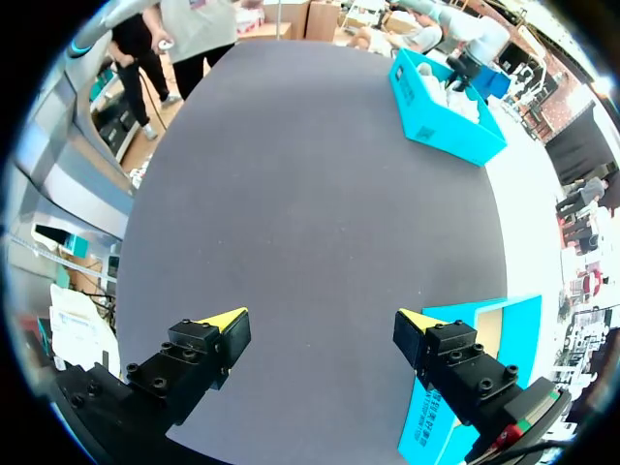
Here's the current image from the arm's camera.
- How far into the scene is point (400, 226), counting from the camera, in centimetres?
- Roughly 38.1 cm
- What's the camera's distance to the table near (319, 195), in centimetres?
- Roughly 37.4 cm
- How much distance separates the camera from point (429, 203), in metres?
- Roughly 0.408 m
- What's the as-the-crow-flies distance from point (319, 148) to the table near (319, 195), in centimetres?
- Roughly 11.3 cm
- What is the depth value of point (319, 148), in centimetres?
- Roughly 40.3 cm
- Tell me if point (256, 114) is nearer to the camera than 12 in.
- No
